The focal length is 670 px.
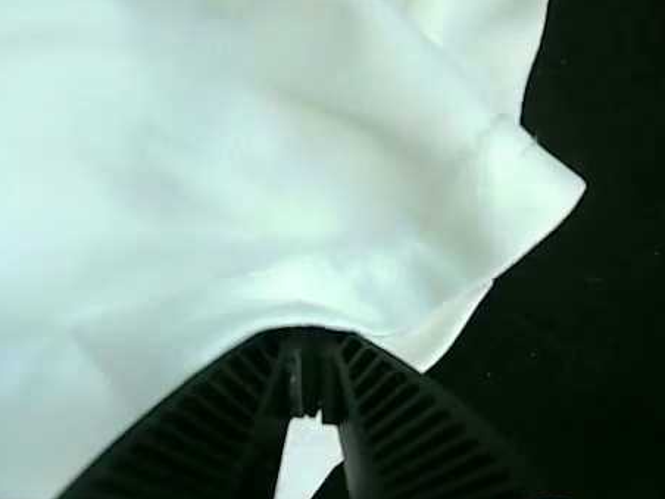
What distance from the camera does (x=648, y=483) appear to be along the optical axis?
0.199 metres

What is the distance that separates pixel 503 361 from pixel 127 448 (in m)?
0.121

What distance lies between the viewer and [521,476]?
8.9 cm

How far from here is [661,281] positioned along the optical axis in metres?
0.178

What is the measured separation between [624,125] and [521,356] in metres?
0.067

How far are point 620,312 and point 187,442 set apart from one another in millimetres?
131

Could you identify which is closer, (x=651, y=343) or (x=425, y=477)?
(x=425, y=477)

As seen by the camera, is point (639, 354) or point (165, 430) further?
point (639, 354)

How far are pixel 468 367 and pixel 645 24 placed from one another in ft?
0.322

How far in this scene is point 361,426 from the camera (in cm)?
9.9

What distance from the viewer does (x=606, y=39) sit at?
157 mm

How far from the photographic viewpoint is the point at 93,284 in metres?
0.149

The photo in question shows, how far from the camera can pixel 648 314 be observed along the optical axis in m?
0.181

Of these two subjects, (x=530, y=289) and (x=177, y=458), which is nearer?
(x=177, y=458)

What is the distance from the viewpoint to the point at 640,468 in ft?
0.648

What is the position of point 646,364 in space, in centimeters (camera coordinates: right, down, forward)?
(8.7, 3.2, 18.6)

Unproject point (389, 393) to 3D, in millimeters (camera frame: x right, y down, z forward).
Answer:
(9, 22, 105)

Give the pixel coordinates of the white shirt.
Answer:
(172, 99)
